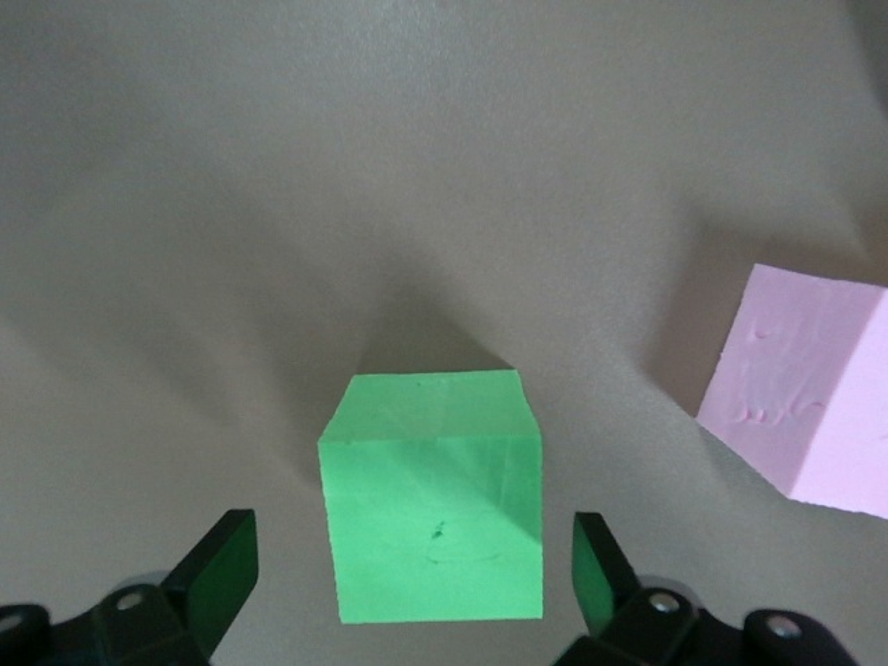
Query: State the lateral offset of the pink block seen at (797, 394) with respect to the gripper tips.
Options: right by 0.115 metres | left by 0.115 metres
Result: right by 0.115 metres
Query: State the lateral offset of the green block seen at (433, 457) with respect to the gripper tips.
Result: Right by 0.006 metres.
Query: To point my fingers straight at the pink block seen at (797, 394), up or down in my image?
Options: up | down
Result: up
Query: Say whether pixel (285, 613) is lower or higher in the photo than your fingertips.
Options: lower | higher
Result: lower
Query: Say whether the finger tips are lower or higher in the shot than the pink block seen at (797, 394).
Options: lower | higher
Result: lower
